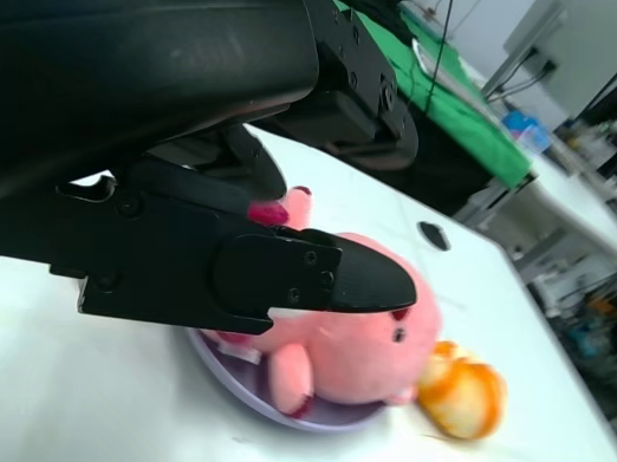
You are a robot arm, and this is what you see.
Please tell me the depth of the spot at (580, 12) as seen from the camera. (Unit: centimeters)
135.7 cm
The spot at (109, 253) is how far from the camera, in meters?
0.085 m
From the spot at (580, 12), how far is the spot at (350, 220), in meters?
1.262 m
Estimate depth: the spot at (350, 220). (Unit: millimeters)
601 mm
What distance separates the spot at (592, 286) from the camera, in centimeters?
266.0 cm
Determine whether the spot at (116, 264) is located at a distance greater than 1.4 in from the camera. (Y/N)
Y
